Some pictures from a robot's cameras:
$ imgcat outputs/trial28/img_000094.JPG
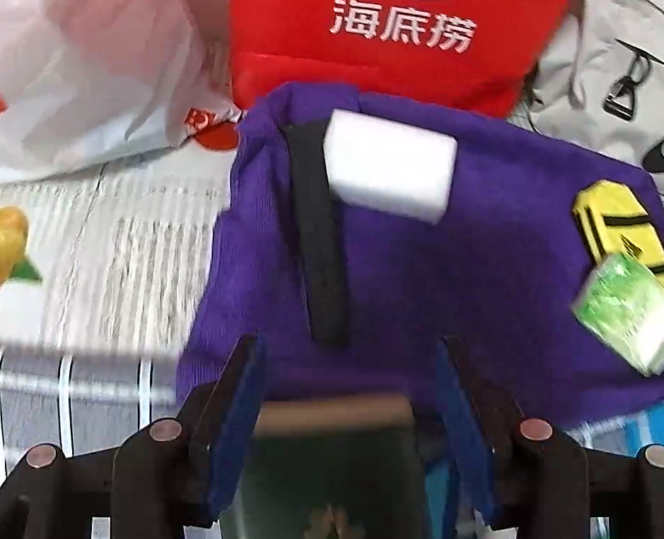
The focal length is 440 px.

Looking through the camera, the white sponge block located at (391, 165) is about 0.25 m away.
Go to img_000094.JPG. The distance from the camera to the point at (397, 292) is 0.25 m.
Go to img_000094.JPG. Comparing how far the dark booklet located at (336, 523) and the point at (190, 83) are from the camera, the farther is the point at (190, 83).
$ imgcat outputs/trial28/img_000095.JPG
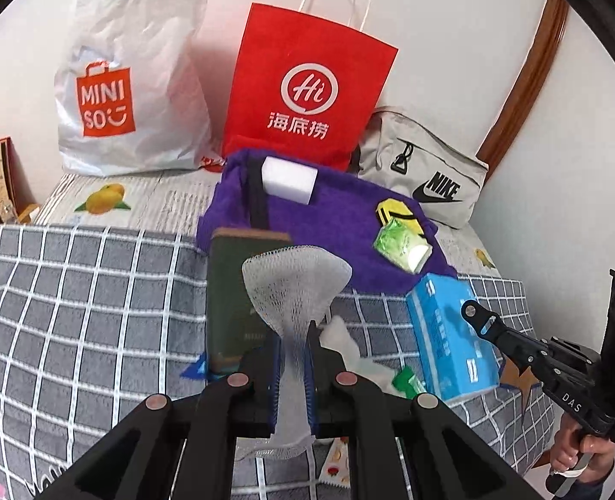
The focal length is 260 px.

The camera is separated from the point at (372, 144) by 0.46 m.
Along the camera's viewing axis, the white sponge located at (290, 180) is 0.36 m out.
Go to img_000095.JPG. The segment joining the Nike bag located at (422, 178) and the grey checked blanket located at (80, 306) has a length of 0.56 m.
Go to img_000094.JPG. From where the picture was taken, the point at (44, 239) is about 0.23 m away.
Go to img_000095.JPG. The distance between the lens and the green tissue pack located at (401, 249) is 0.35 m.
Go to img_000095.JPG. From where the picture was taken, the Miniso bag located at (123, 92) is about 0.20 m away.
